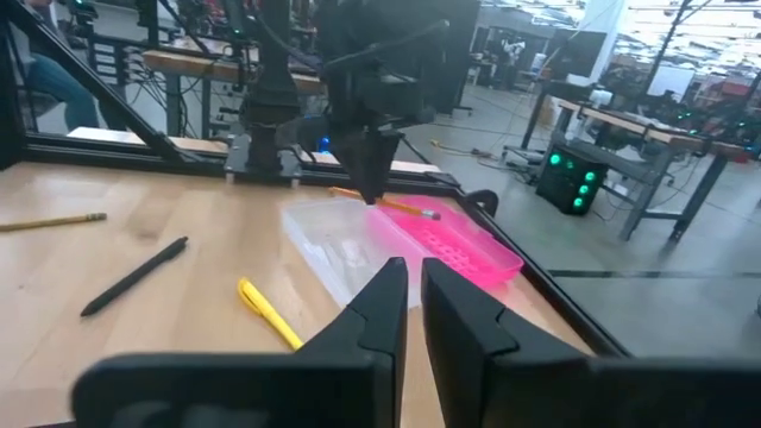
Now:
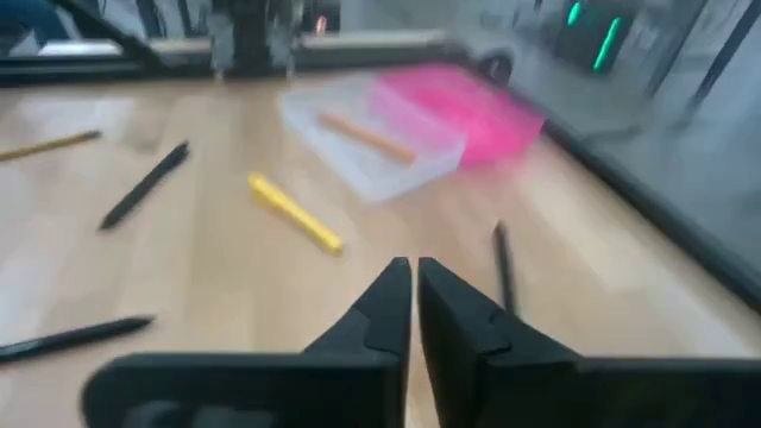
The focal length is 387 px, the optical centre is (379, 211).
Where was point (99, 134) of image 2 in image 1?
[104, 218]
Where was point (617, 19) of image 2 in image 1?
[591, 173]
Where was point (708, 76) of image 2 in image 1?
[675, 231]
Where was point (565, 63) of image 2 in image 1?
[546, 201]
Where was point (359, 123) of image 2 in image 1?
[352, 240]
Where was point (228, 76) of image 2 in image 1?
[238, 180]
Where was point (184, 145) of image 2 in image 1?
[183, 240]
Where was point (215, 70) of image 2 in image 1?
[228, 172]
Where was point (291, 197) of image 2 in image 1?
[277, 307]
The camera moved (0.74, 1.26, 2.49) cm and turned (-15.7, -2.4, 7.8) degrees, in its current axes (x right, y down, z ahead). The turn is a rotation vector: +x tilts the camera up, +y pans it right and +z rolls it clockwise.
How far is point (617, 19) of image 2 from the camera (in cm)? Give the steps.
Same point in image 1: (591, 173)
Lens distortion: small
Corrected for the turn = (591, 173) rotated by (15.7, 2.4, -7.8) degrees = (615, 24)
Parallax in y = 24 - 19 = 5 px, too small to triangulate
Depth by eye ≈ 284.2 cm
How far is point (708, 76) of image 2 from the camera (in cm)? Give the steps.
Same point in image 1: (675, 231)
Lens distortion: small
Corrected for the turn = (675, 231) rotated by (15.7, 2.4, -7.8) degrees = (707, 77)
Parallax in x = 707 - 708 = -1 px, too small to triangulate
Depth by eye ≈ 304.2 cm
